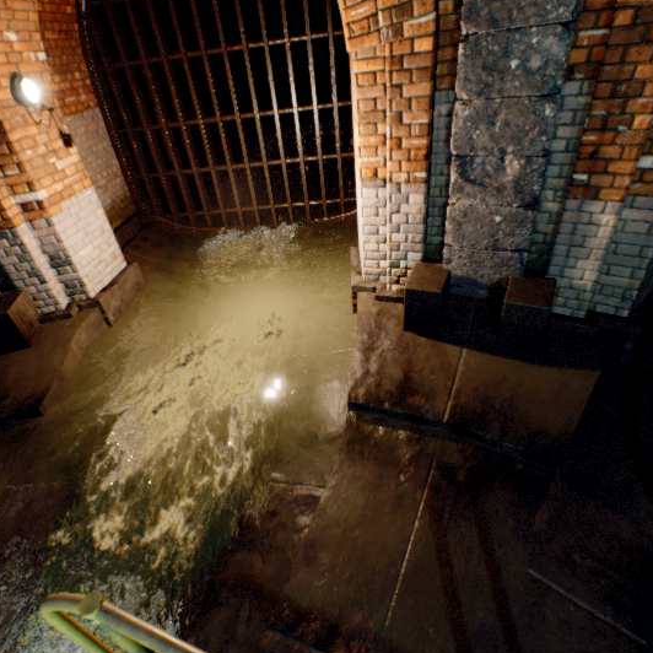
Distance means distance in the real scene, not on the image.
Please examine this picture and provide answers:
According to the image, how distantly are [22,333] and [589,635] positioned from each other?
5.18 meters

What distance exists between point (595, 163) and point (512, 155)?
55 cm

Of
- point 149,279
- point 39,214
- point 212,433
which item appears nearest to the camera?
point 212,433

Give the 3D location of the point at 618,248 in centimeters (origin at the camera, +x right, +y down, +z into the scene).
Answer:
(229, -61, 320)

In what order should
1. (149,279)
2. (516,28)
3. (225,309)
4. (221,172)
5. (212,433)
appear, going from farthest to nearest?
(221,172) → (149,279) → (225,309) → (212,433) → (516,28)

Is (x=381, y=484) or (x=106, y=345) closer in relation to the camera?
(x=381, y=484)

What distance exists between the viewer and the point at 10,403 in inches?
143

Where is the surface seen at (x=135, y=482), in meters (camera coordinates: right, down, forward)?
(-1.60, 1.31, 3.22)

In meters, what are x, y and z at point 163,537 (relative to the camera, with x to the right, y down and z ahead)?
(-1.24, 1.60, 2.93)

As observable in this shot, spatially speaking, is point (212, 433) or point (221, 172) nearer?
point (212, 433)

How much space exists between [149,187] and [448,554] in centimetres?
682

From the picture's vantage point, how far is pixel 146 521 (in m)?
3.01

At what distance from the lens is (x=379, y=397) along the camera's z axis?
3.30 meters

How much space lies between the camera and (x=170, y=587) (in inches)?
107

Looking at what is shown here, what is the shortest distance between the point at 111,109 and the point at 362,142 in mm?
4793

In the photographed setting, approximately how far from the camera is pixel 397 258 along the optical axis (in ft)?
12.8

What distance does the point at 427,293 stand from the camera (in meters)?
3.45

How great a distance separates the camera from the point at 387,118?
10.5 ft

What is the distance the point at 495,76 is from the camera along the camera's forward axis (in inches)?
108

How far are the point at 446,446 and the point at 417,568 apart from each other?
3.01ft

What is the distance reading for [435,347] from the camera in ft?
11.8

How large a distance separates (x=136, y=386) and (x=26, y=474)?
1.21 metres

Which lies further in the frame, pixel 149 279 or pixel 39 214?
pixel 149 279
